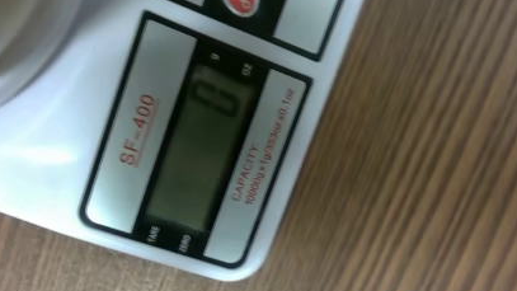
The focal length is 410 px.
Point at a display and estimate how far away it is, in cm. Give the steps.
Position in the image: (197, 164)
Edge pixels: (176, 224), (226, 75)
Apparent size = sqrt((226 - 176)^2 + (224 - 75)^2) = 157 px
True size ≈ 5.0 cm
Distance = focal length * true size / apparent size = 410 * 5.0 / 157 = 13.1 cm
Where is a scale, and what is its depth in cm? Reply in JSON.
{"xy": [140, 153], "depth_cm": 12.8}
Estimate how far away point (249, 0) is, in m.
0.125
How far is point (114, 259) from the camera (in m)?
0.153
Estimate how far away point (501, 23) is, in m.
0.147
